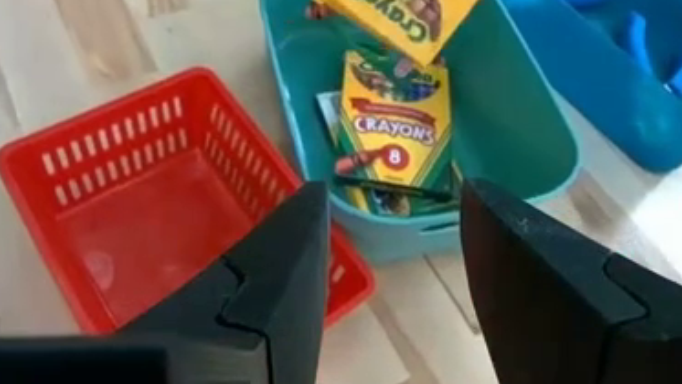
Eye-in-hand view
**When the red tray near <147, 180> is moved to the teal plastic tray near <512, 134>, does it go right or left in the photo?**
Right

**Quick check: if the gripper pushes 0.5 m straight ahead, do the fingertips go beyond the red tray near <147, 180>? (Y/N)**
Y

